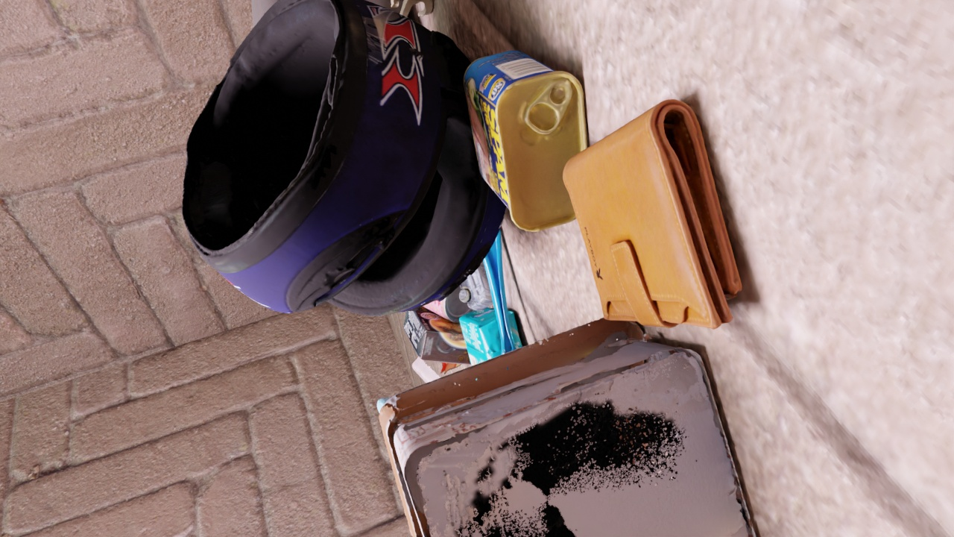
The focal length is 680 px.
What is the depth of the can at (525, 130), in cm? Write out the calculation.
Opposite edges: (517, 50), (548, 228)
Real size ≈ 12.2 cm
Size in the image = √((548 − 517)² + (228 − 50)²) = 181 px
Depth = focal length × real size / size in the image = 680 × 12.2 / 181 = 45.8 cm
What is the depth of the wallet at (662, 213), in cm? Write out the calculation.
Opposite edges: (651, 107), (714, 328)
Real size ≈ 12.4 cm
Size in the image = √((714 − 651)² + (328 − 107)²) = 230 px
Depth = focal length × real size / size in the image = 680 × 12.4 / 230 = 36.7 cm
